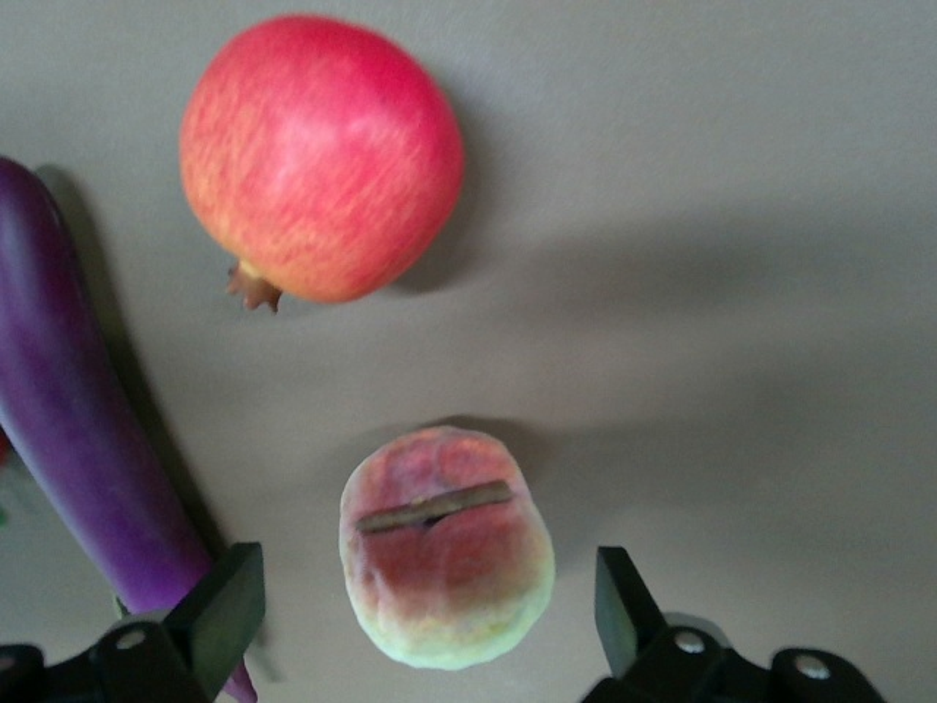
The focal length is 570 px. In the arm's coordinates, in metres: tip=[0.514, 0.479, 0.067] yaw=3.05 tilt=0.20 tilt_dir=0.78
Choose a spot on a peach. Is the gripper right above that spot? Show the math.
Peach: pixel (447, 549)
Where the gripper would land: (438, 548)
Error right in the image ~ 0.002 m
Error up in the image ~ -0.002 m
Image right, in the arm's axes = (cos(yaw), sin(yaw)) = (cos(3.05), sin(3.05)) = (-0.996, 0.091)
Image up, in the arm's axes = (-sin(yaw), cos(yaw)) = (-0.091, -0.996)
Move = error right * image right + error up * image up = 0.002 * (-0.996, 0.091) + (-0.002) * (-0.091, -0.996) = (-0.002, 0.002) m
New position = tip + move = (0.514, 0.479) + (-0.002, 0.002) = (0.512, 0.481) m
Distance to move = sqrt((-0.002)**2 + 0.002**2) = 0.003 m
Lined up (within 0.02 m)? 0.003 < 0.02, so yes
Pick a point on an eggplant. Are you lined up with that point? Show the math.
Eggplant: pixel (81, 425)
Where the gripper would land: (438, 548)
Error right in the image ~ -0.139 m
Error up in the image ~ 0.021 m
Image right, in the arm's axes = (cos(yaw), sin(yaw)) = (cos(3.05), sin(3.05)) = (-0.996, 0.091)
Image up, in the arm's axes = (-sin(yaw), cos(yaw)) = (-0.091, -0.996)
Move = error right * image right + error up * image up = -0.139 * (-0.996, 0.091) + 0.021 * (-0.091, -0.996) = (0.137, -0.034) m
New position = tip + move = (0.514, 0.479) + (0.137, -0.034) = (0.651, 0.445) m
Distance to move = sqrt(0.137**2 + (-0.034)**2) = 0.141 m
Lined up (within 0.02 m)? 0.141 >= 0.02, so no
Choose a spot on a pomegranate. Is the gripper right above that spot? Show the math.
Pomegranate: pixel (324, 160)
Where the gripper would land: (438, 548)
Error right in the image ~ -0.023 m
Error up in the image ~ 0.109 m
Image right, in the arm's axes = (cos(yaw), sin(yaw)) = (cos(3.05), sin(3.05)) = (-0.996, 0.091)
Image up, in the arm's axes = (-sin(yaw), cos(yaw)) = (-0.091, -0.996)
Move = error right * image right + error up * image up = -0.023 * (-0.996, 0.091) + 0.109 * (-0.091, -0.996) = (0.013, -0.111) m
New position = tip + move = (0.514, 0.479) + (0.013, -0.111) = (0.527, 0.368) m
Distance to move = sqrt(0.013**2 + (-0.111)**2) = 0.112 m
Lined up (within 0.02 m)? 0.112 >= 0.02, so no
